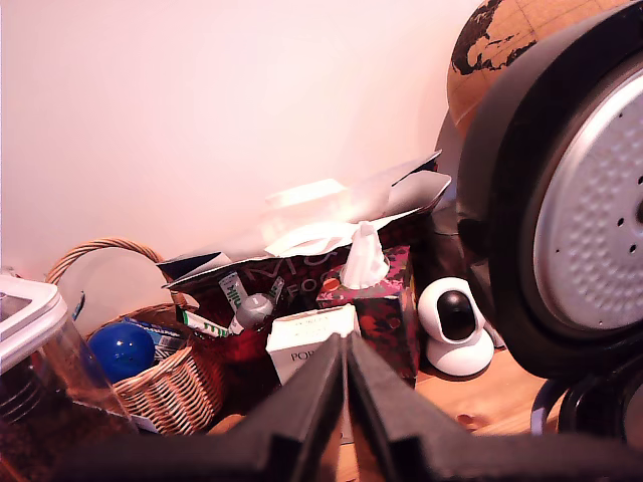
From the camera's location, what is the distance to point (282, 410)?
0.088m

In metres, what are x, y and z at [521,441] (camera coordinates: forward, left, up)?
(0.056, -0.024, -0.025)

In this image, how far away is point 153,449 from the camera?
57 mm

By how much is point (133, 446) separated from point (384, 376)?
0.189 ft

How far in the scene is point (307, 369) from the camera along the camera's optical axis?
10.6 cm

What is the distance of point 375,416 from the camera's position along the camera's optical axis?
0.280 ft

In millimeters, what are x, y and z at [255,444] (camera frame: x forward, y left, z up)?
(58, 9, -26)

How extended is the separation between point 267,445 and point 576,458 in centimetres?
3.7

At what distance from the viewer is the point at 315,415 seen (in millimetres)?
87

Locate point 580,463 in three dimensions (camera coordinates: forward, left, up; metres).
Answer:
(0.052, -0.029, -0.026)

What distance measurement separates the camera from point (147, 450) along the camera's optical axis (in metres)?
0.057

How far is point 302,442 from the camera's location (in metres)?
0.076

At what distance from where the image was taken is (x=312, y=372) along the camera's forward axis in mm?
104

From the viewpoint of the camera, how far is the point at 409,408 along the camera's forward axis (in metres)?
0.087
